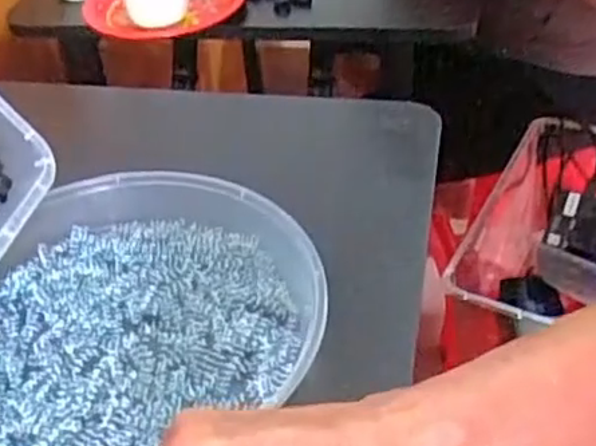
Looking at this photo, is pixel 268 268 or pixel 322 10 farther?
pixel 322 10

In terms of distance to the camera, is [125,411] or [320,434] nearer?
[320,434]

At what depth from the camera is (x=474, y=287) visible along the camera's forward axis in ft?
2.876

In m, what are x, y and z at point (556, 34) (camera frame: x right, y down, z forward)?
(0.310, -0.228, 0.964)

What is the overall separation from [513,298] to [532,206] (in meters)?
0.111

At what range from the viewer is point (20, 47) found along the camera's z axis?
844 mm

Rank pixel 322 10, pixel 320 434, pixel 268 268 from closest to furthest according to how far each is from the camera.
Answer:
pixel 320 434
pixel 268 268
pixel 322 10

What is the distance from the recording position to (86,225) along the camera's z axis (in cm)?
51.8

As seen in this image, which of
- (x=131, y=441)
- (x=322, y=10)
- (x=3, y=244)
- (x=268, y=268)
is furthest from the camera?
(x=322, y=10)

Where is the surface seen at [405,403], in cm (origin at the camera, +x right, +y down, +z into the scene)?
(3.9, 6.7, 29.6)

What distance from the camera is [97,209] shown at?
52.1 cm

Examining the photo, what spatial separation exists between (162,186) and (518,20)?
0.584 metres

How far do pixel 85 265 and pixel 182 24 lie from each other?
13.97 inches

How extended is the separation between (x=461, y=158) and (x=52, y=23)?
1.879ft

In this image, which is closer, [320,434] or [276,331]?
[320,434]

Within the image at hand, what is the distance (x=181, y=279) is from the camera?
0.482 metres

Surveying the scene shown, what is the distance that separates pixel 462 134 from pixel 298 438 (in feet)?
2.757

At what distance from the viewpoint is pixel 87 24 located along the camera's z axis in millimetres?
793

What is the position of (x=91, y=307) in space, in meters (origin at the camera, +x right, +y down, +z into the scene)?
(-0.125, 0.051, 0.466)

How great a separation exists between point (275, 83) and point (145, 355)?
692mm

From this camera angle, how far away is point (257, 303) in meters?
0.462

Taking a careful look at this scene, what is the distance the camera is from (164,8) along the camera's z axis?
0.760 meters

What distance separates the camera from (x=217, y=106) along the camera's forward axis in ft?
2.260
